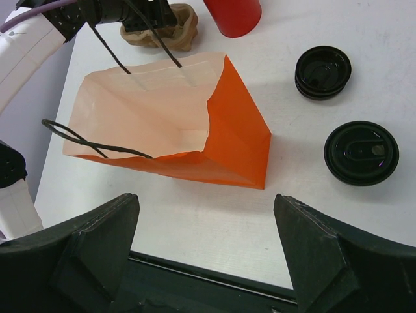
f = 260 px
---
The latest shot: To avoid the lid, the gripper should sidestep left.
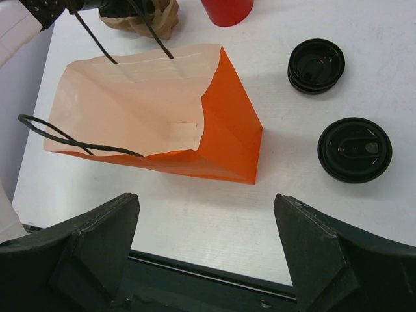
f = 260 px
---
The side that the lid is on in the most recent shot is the right.
